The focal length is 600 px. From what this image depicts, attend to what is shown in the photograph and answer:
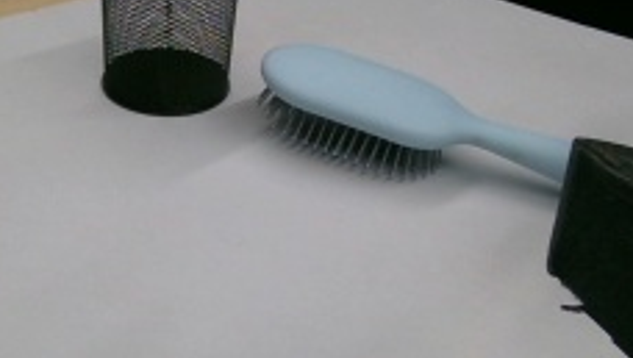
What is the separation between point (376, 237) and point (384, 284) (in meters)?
0.032

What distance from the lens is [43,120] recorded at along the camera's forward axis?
332mm

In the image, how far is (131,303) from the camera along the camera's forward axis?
23.8 centimetres

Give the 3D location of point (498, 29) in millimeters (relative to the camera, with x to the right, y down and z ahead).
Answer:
(162, -136, 569)

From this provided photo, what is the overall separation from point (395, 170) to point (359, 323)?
11.9 centimetres

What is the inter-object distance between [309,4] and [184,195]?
311mm

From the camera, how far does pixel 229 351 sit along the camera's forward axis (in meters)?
0.230

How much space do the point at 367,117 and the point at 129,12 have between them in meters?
0.142

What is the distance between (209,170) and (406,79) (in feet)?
0.424

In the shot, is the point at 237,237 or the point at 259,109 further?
the point at 259,109

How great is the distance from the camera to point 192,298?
0.247 meters

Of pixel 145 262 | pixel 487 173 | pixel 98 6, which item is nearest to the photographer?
pixel 145 262

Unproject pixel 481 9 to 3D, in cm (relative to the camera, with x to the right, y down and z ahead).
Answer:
(15.9, -16.6, 61.3)

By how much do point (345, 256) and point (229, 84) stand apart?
158 millimetres

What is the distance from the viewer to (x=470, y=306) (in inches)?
10.74

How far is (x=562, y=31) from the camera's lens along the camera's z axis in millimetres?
590

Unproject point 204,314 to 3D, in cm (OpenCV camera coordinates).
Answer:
(-4.6, 5.5, 24.1)

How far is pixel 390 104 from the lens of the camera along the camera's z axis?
0.334 meters

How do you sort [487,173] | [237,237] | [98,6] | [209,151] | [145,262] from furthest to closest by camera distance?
[98,6], [487,173], [209,151], [237,237], [145,262]

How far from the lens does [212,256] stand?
268 mm

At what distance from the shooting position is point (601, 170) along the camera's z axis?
0.089 meters

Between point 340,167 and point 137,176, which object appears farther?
point 340,167

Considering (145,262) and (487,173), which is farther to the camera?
(487,173)
